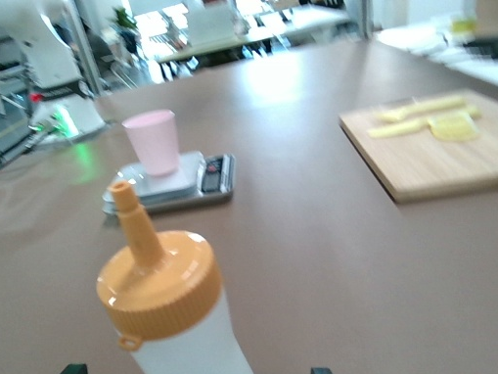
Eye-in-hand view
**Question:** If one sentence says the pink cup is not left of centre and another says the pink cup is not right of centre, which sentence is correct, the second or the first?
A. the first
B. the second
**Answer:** B

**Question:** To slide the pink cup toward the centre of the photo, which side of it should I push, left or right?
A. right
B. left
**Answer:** B

